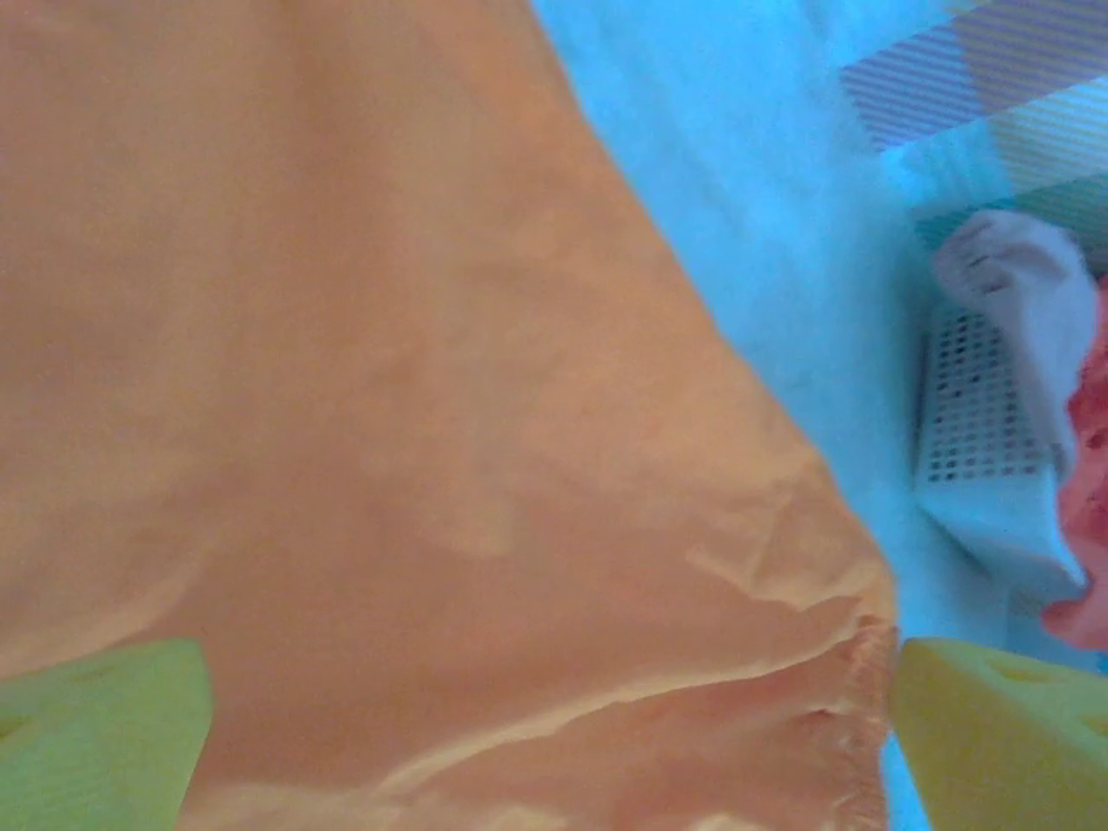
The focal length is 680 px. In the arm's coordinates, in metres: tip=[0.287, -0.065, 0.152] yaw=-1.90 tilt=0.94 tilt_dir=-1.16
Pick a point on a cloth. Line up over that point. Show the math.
Cloth: pixel (378, 414)
Going straight down, the gripper lands at: (201, 591)
Error right in the picture ≈ 0.052 m
Error up in the picture ≈ 0.053 m
Picture right, in the arm's axes = (cos(yaw), sin(yaw)) = (cos(-1.90), sin(-1.90)) = (-0.323, -0.946)
Picture up, in the arm's axes = (-sin(yaw), cos(yaw)) = (0.946, -0.323)
Move = error right * picture right + error up * picture up = 0.052 * (-0.323, -0.946) + 0.053 * (0.946, -0.323) = (0.033, -0.066) m
New position = tip + move = (0.287, -0.065) + (0.033, -0.066) = (0.320, -0.131) m
Distance to move = sqrt(0.033^2 + (-0.066)^2) = 0.074 m
Lined up already (within 0.02 m)? 0.074 >= 0.02, so no
